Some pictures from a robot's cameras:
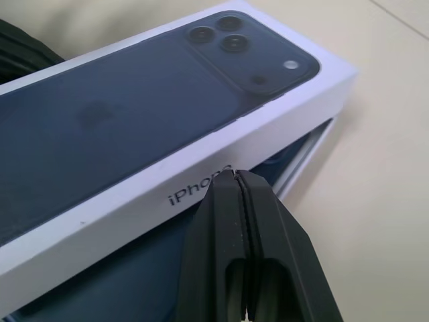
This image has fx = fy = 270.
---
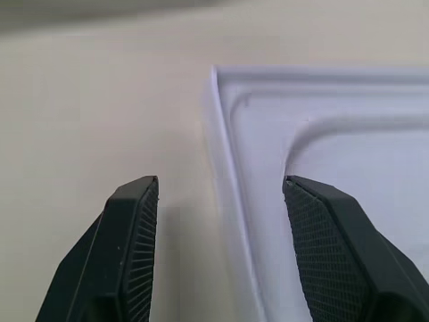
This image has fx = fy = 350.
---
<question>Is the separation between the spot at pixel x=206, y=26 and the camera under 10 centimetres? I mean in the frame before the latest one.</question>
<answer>Nope.</answer>
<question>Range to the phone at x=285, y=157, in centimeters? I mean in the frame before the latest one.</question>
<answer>13.0 centimetres.</answer>
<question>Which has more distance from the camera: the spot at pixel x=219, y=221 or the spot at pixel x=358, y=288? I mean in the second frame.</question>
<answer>The spot at pixel x=219, y=221.</answer>
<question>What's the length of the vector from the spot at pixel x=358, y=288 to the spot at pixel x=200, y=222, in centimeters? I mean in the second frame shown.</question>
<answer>5.2 centimetres.</answer>
